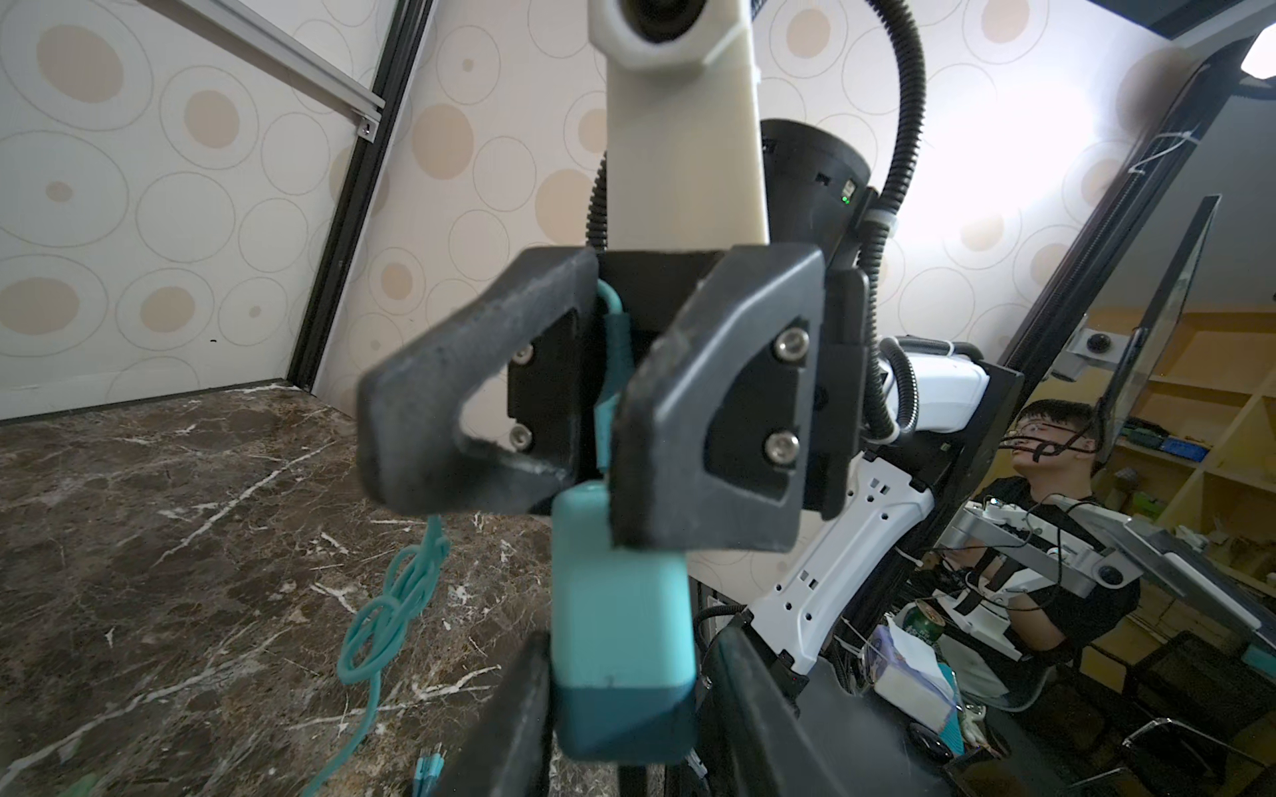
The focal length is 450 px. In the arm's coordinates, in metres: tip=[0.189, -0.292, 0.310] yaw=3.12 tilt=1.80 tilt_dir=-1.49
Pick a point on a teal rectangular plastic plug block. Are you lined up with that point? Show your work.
Teal rectangular plastic plug block: at (622, 621)
Spot straight below the gripper: (628, 656)
Error right in the image ≈ -0.008 m
Error up in the image ≈ -0.011 m (measured parallel to the ground, though from here the point appears above the landing spot)
Image right, in the arm's axes = (cos(yaw), sin(yaw)) = (cos(3.12), sin(3.12)) = (-1.000, 0.022)
Image up, in the arm's axes = (-sin(yaw), cos(yaw)) = (-0.022, -1.000)
Move = error right × image right + error up × image up = -0.008 × (-1.000, 0.022) + (-0.011) × (-0.022, -1.000) = (0.008, 0.011) m
New position = tip + move = (0.189, -0.292) + (0.008, 0.011) = (0.197, -0.281) m
Distance to move = √(0.008² + 0.011²) = 0.014 m
Lined up (within 0.02 m)? 0.014 < 0.02, so yes
